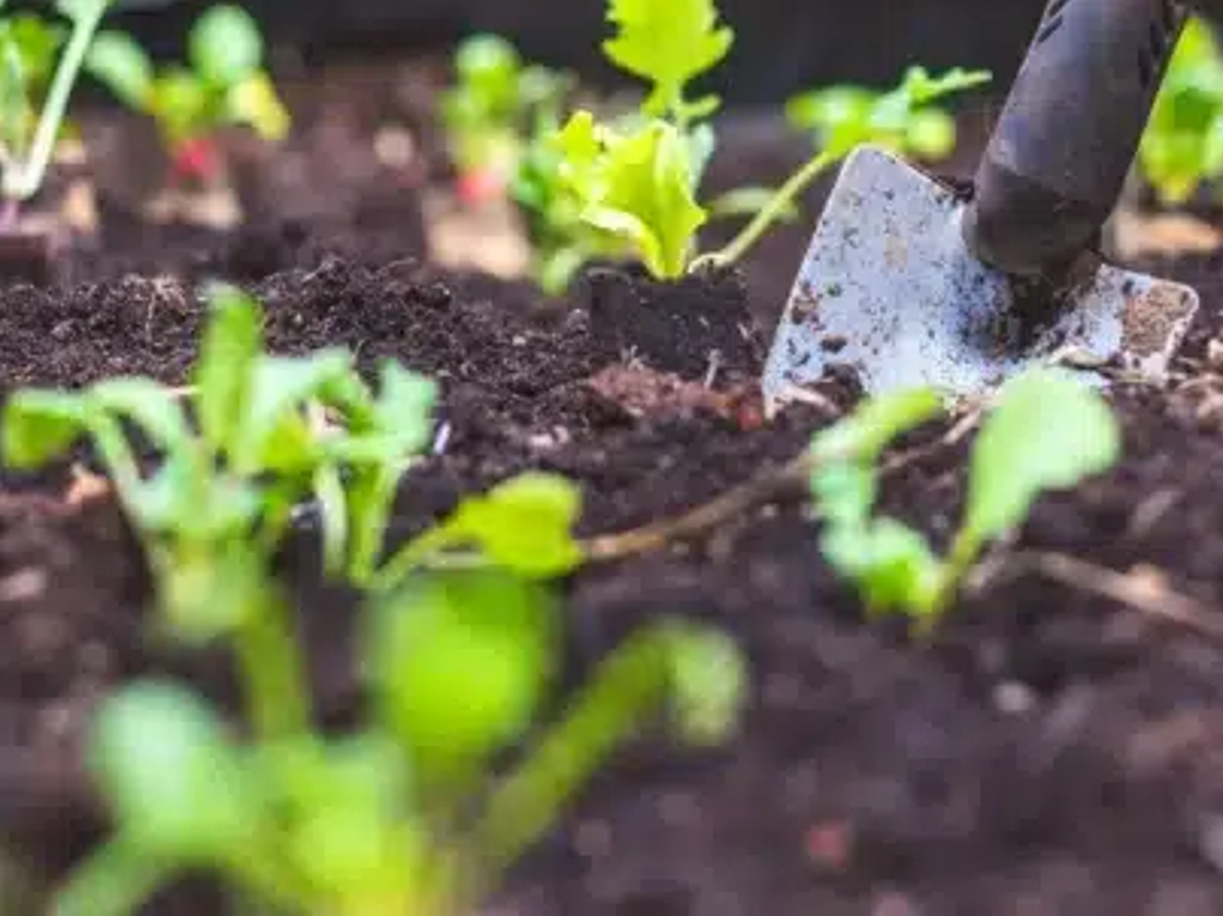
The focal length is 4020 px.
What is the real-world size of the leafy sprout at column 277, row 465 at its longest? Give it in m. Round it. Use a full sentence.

Physically, the leafy sprout at column 277, row 465 is about 0.11 m in length.

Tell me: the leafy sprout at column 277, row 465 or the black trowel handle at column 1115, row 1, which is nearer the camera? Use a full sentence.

Of the black trowel handle at column 1115, row 1 and the leafy sprout at column 277, row 465, the one nearer the lens is the leafy sprout.

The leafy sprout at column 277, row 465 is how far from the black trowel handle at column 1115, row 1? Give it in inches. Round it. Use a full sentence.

Going straight from the black trowel handle at column 1115, row 1 to the leafy sprout at column 277, row 465 covers 10 in.

